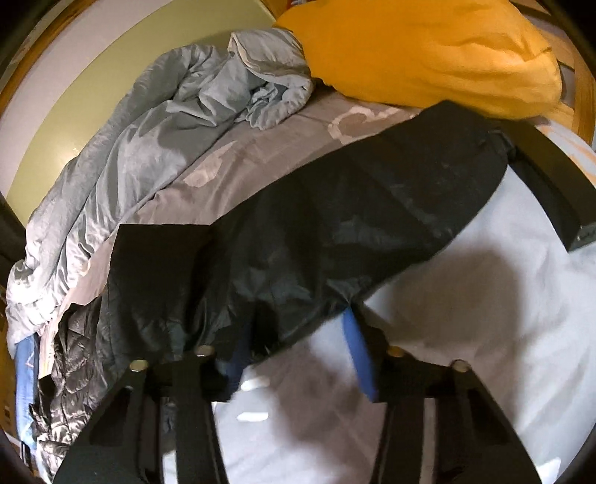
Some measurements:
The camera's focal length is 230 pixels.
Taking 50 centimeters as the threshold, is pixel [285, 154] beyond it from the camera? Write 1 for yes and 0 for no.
0
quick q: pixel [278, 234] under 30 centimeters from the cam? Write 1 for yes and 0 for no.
1
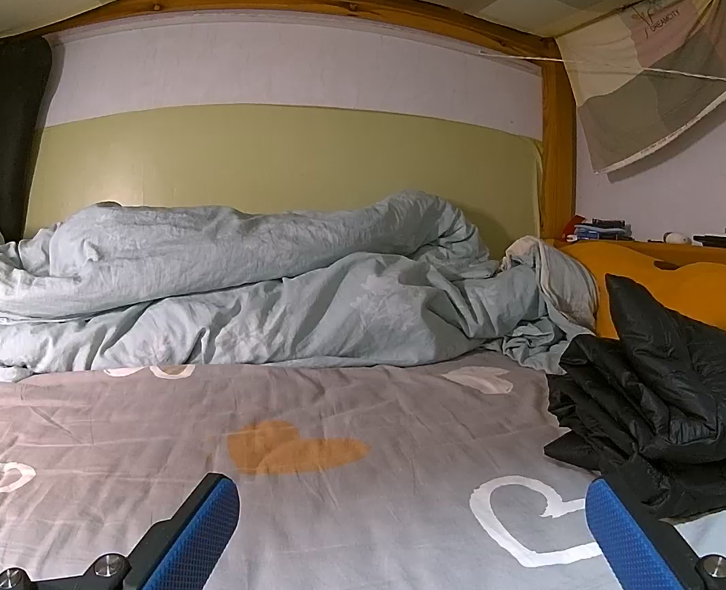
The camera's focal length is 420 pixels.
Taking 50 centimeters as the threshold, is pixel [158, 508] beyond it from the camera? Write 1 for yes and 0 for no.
0
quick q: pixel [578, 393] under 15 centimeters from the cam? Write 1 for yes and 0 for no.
0
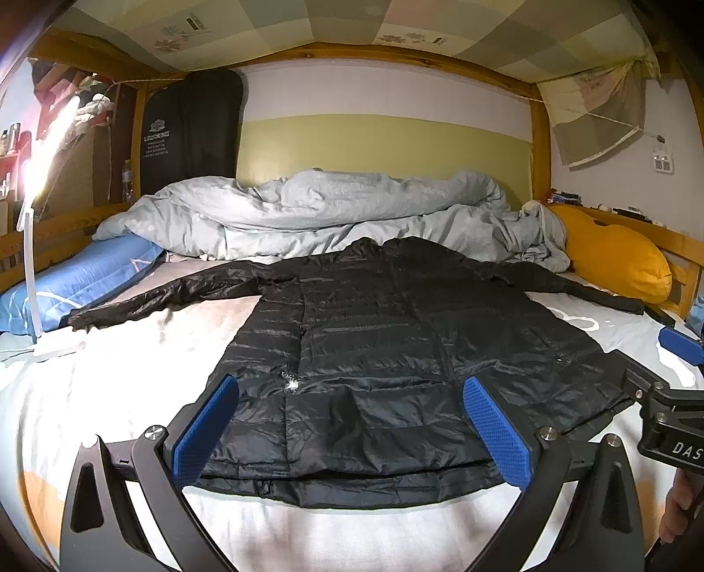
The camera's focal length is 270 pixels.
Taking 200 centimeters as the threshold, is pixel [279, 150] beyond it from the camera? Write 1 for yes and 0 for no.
0
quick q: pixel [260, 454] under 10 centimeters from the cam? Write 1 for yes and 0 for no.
0
